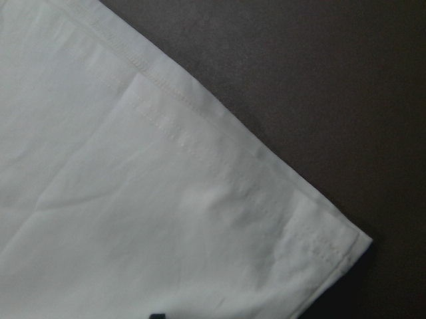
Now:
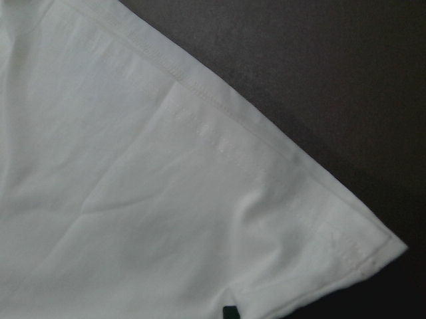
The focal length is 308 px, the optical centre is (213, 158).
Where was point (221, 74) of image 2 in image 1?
[186, 66]
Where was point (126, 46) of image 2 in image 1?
[90, 35]
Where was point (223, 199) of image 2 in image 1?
[183, 196]
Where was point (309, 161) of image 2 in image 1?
[271, 157]
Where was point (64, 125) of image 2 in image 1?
[21, 116]
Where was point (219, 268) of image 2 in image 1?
[176, 268]
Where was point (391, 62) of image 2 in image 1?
[357, 57]
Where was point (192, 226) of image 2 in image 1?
[150, 225]
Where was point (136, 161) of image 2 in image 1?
[94, 156]
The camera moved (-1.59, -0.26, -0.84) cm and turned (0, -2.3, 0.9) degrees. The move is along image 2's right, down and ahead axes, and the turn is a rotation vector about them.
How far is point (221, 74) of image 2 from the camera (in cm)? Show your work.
In image 1: (186, 66)
Lens distortion: small
With the camera's turn undone = (186, 66) rotated by (0, 2.3, -0.9) degrees = (197, 67)
Shift in x = 197 − 221 = -24 px
Pixels from centre = 197 − 213 = -16 px
Depth = (focal length × move right − pixels from centre × move ahead) / shift = (308 × (-1.59) − (-16) × (-0.84)) / (-24) = (-489.72 − 13.44) / (-24) = -503.16 / (-24) = 21.0 cm
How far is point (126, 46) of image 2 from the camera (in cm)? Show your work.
In image 1: (90, 35)
Lens distortion: small
With the camera's turn undone = (90, 35) rotated by (0, 2.3, -0.9) degrees = (102, 39)
Shift in x = 102 − 126 = -24 px
Pixels from centre = 102 − 213 = -111 px
Depth = (focal length × move right − pixels from centre × move ahead) / shift = (308 × (-1.59) − (-111) × (-0.84)) / (-24) = (-489.72 − 93.24) / (-24) = -582.96 / (-24) = 24.3 cm
